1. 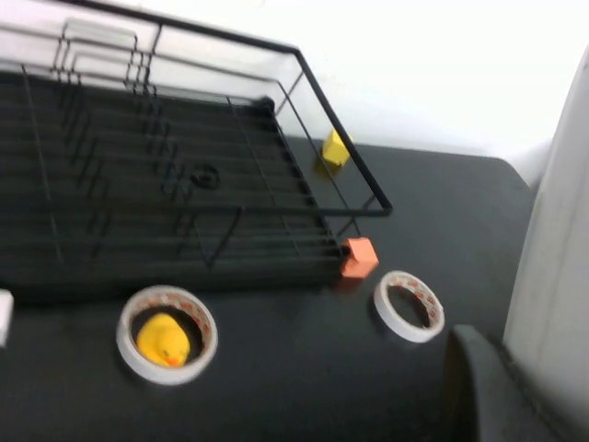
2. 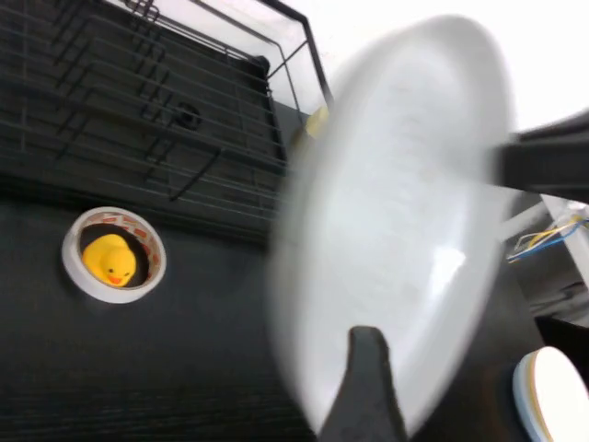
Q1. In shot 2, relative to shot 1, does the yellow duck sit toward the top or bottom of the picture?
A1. Top.

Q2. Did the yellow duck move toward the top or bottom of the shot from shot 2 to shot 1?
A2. Bottom.

